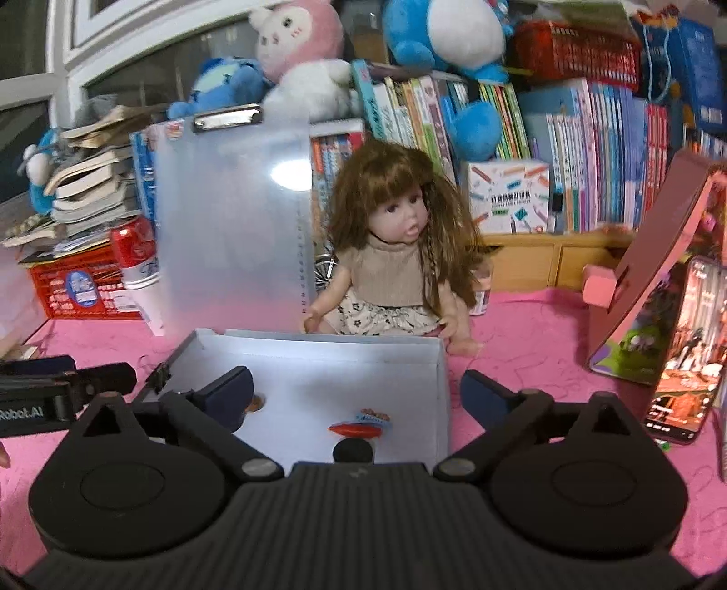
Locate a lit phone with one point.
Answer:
[686, 349]

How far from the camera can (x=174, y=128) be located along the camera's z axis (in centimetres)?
37.9

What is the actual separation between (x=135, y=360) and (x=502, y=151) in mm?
593

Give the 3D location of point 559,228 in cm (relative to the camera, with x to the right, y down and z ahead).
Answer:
(28.4, -8.8, 41.8)

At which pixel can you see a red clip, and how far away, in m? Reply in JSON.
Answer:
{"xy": [355, 430], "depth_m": 0.274}

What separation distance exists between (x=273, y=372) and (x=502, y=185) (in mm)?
363

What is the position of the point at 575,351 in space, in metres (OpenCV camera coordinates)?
(0.255, 0.073, 0.338)

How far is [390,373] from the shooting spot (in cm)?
34.1

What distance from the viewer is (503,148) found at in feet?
1.37

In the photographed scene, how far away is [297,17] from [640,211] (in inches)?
24.96

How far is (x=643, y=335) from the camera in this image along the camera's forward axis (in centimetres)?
25.3

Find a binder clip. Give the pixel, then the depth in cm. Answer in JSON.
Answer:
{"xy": [159, 379], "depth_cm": 31.6}

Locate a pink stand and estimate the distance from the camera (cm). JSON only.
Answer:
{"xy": [645, 281], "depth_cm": 23.8}

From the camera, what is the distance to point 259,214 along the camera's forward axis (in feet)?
1.35

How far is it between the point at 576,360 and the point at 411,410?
0.667ft

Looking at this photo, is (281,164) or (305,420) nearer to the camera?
(305,420)

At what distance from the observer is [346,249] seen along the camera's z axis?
15.37 inches

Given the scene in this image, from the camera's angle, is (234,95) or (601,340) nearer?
(601,340)

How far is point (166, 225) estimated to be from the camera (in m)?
0.41

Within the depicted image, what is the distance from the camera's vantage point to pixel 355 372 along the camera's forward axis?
0.34 meters

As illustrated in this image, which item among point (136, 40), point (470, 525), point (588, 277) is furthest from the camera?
point (136, 40)
